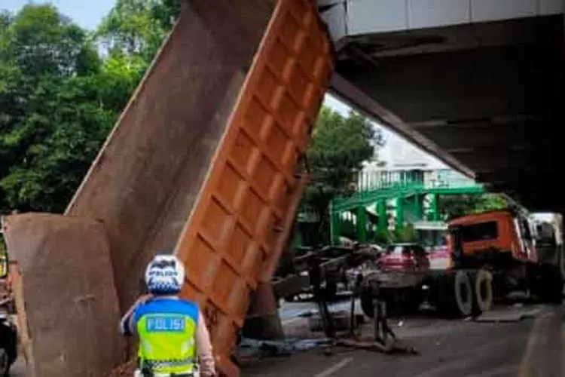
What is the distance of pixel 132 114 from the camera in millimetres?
11070

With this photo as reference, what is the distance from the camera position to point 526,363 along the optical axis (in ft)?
39.2

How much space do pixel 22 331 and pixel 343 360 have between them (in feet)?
18.9

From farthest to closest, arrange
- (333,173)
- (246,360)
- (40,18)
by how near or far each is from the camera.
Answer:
(333,173) > (40,18) > (246,360)

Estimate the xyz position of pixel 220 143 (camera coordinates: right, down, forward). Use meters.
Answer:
(-0.67, -0.48, 9.79)

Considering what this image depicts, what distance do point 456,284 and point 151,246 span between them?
9558 mm

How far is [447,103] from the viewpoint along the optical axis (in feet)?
61.4

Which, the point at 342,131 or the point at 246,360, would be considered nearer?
the point at 246,360

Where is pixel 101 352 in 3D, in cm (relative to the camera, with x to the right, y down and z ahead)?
(-173, 156, 869)

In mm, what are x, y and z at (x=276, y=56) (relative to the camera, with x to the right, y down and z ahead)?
(-66, -1548, 10656)

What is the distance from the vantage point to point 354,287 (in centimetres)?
1689

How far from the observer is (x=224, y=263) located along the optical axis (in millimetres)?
9500

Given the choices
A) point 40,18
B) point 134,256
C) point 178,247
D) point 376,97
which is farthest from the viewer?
point 40,18

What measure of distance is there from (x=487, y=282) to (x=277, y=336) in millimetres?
7069

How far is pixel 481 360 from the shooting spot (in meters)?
12.3

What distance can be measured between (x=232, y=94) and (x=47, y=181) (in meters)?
13.7

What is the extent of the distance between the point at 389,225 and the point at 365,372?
52.9m

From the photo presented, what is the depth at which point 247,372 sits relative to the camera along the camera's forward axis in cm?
1177

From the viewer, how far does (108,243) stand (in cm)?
995

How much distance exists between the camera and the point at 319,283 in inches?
579

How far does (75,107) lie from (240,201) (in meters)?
16.8

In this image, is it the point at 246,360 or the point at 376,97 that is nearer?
the point at 246,360

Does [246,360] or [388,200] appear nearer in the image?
[246,360]
